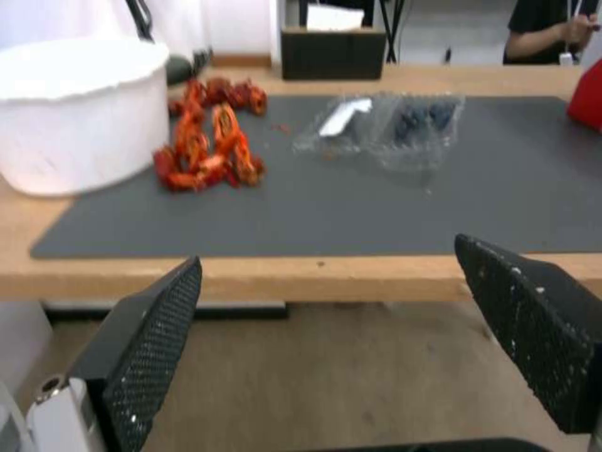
What distance separates the point at (56, 365) from the camera?
Answer: Around 111.9 centimetres
What's the front-to-back distance from the point at (596, 120) to the point at (420, 331), relative to the camera?
Answer: Around 72.1 centimetres
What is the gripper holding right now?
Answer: The gripper isn't holding anything; its fingers are open and empty.
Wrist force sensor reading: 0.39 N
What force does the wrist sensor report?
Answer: 0.39 N
how far away is the white bowl located at (79, 113) from the point at (194, 27)
Answer: Around 57.0 centimetres
What is the Euclidean distance between the point at (420, 331) and the point at (56, 365)?
Answer: Around 139.4 centimetres
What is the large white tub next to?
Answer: The pile of red crayfish-like items.
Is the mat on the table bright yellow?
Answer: No, it's dark grey.
